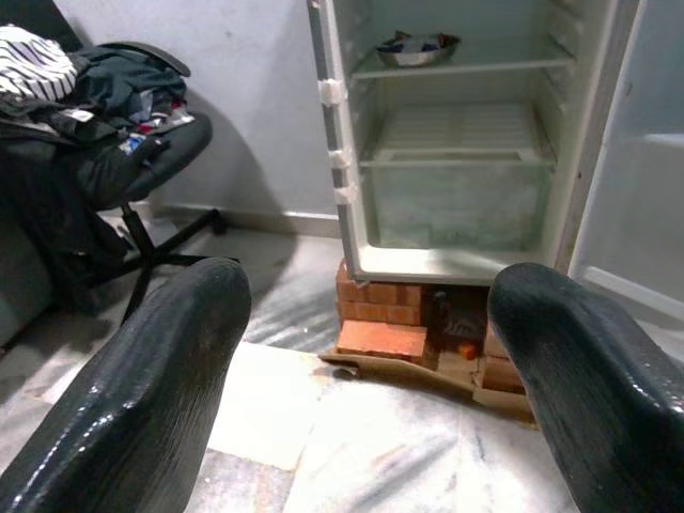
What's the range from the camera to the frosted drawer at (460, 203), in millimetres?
about 899 mm
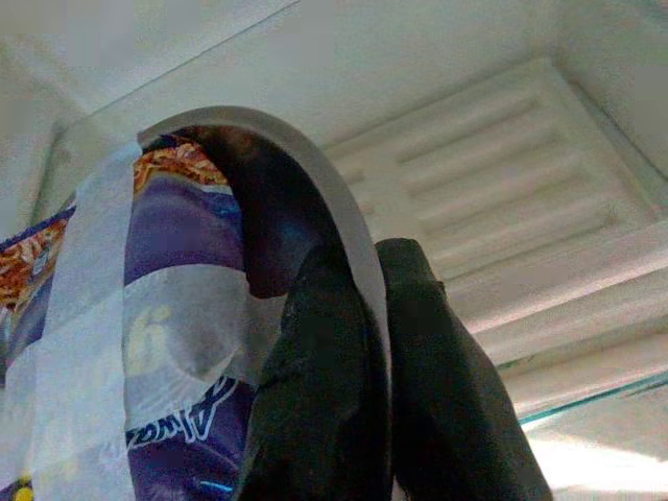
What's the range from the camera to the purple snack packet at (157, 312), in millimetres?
about 92 mm
